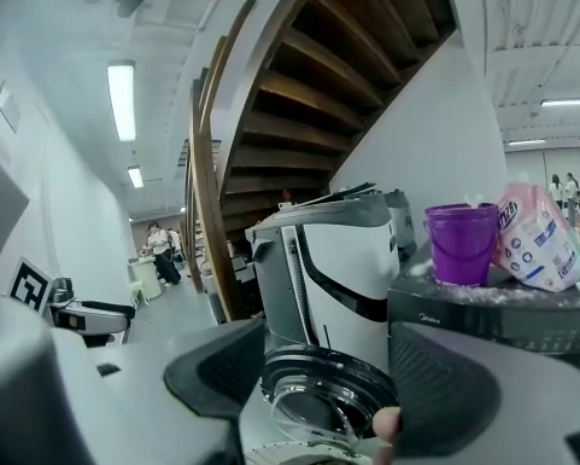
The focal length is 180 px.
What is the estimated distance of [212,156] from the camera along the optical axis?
4.642 ft

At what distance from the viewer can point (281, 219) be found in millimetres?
766

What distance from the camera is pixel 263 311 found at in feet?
6.088

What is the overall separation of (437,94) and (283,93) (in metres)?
1.302

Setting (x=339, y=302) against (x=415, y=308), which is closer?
(x=415, y=308)

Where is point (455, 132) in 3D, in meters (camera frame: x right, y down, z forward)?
(1.311, -0.856, 0.995)

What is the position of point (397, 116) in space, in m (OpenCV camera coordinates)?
(0.926, -1.077, 1.299)

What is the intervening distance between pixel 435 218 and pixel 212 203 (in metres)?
1.463

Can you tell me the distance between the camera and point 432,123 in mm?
1107

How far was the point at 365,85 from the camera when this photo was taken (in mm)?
1125

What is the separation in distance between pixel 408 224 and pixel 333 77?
1197 millimetres

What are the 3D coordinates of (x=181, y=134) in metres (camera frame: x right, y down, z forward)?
(-1.571, -1.343, 2.298)

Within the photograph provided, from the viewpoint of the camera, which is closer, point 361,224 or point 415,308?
point 415,308

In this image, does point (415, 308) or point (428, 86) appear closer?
point (415, 308)

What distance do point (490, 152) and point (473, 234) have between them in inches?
59.22

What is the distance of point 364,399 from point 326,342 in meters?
0.347

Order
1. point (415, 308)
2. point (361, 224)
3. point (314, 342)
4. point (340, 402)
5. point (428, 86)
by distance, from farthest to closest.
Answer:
point (428, 86), point (314, 342), point (361, 224), point (340, 402), point (415, 308)

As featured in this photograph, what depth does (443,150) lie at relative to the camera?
110.9 cm

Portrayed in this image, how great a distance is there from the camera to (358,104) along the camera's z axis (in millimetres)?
1327

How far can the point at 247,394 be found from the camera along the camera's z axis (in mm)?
74

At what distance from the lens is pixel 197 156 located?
4.437 ft

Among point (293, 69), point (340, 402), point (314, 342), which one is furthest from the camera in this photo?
point (293, 69)

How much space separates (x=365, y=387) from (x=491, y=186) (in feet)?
5.629
